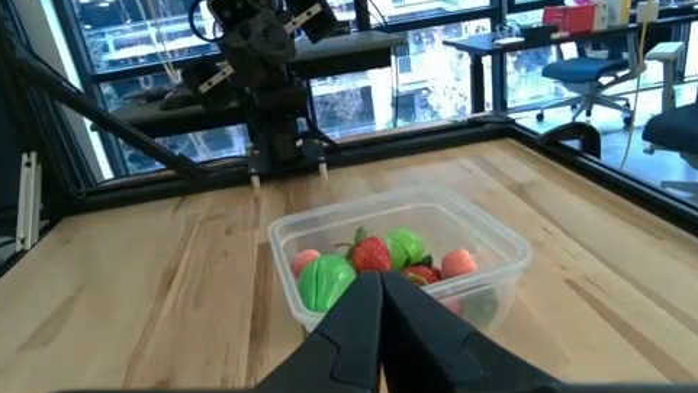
Depth comparison between pixel 79,298 and pixel 650,123: which is farther?

pixel 650,123

What's the range from the camera to pixel 135,55, in cm? Digits only.

345

What is the depth value of pixel 674,65, in cm? Digits only.

234

